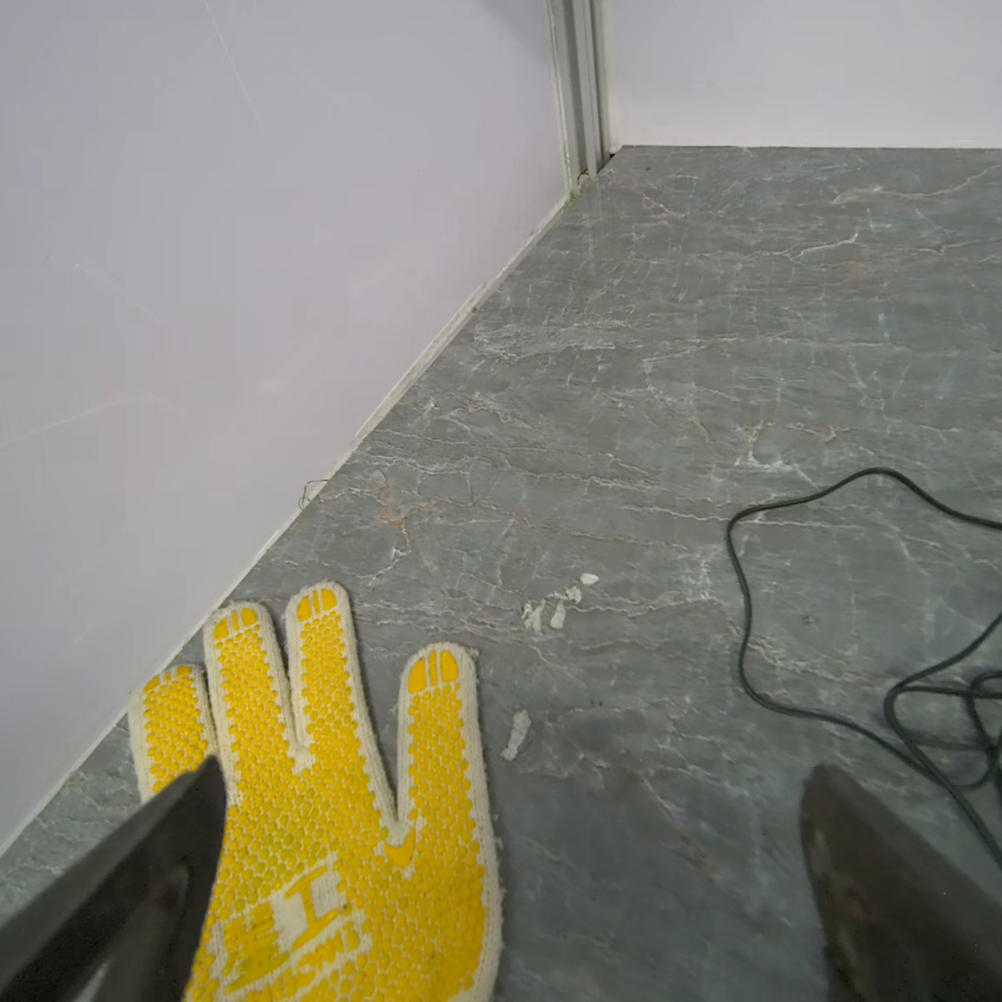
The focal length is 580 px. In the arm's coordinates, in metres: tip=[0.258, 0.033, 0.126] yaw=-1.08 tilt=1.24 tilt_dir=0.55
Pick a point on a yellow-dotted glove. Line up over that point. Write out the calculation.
Yellow-dotted glove: pixel (339, 819)
Where the gripper would land: (562, 939)
Gap right in the image ≈ -0.078 m
Gap up in the image ≈ 0.035 m
Image right, in the arm's axes = (cos(yaw), sin(yaw)) = (cos(-1.08), sin(-1.08)) = (0.471, -0.882)
Image up, in the arm's axes = (-sin(yaw), cos(yaw)) = (0.882, 0.471)
Move = gap right × image right + gap up × image up = -0.078 × (0.471, -0.882) + 0.035 × (0.882, 0.471) = (-0.006, 0.085) m
Goal = tip + move = (0.258, 0.033) + (-0.006, 0.085) = (0.252, 0.118) m
Length of the move = √((-0.006)² + 0.085²) = 0.085 m
Already lined up (within 0.02 m)? 0.085 ≥ 0.02, so no
